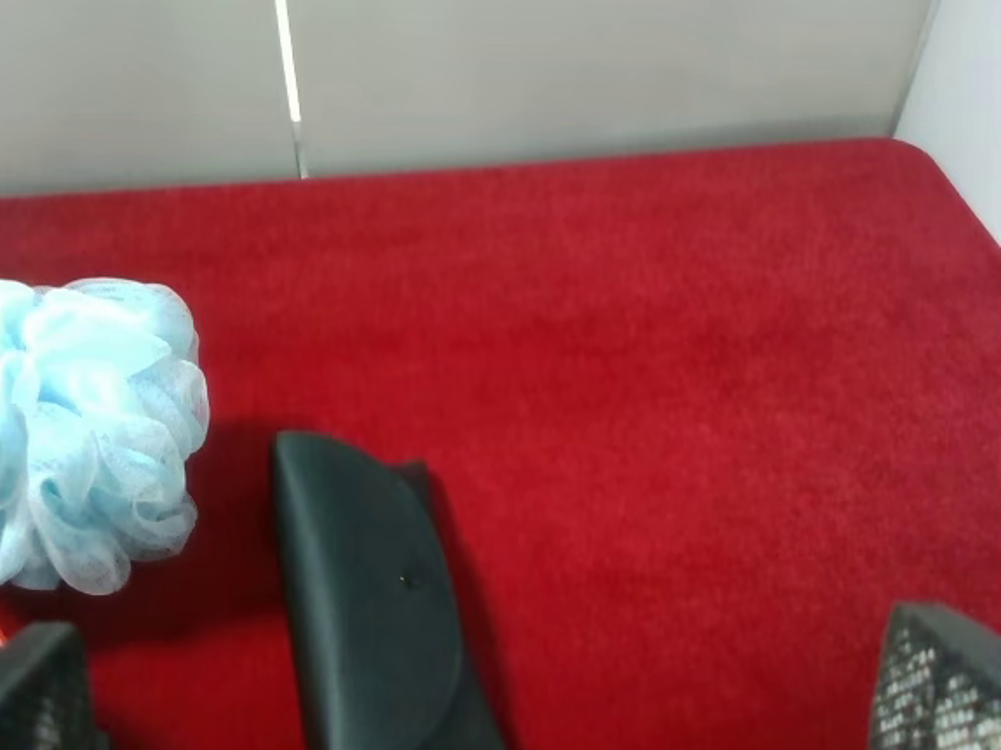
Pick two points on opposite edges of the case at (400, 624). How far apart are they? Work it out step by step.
True size ≈ 6.3 cm
Edge pixels: (293, 642), (458, 615)
Size in the image = √((458 - 293)² + (642 - 615)²) = 167 px
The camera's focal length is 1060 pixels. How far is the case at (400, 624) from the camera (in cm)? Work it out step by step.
Depth = focal length × true size / size in the image = 1060 × 6.3 / 167 = 40.0 cm
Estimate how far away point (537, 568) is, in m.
0.457
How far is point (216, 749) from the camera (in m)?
0.402
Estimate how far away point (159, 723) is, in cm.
40.9
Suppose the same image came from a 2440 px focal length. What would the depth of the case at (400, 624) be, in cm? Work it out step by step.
Depth = focal length × true size / size in the image = 2440 × 6.3 / 167 = 92.0 cm
